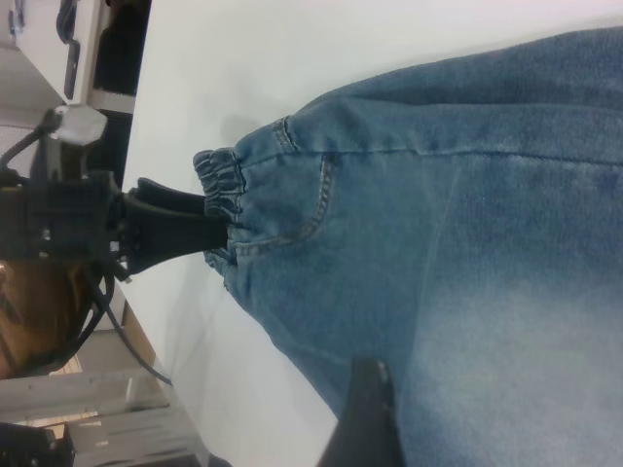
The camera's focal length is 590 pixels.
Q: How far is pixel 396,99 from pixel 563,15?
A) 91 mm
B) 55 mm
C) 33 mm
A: A
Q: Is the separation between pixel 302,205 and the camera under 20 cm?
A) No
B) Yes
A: A
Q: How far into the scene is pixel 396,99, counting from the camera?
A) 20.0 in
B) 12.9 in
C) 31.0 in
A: B
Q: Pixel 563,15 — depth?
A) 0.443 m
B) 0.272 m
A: B
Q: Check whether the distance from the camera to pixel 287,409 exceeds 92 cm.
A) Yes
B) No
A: B
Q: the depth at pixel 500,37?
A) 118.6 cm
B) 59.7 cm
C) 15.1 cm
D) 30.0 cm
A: D
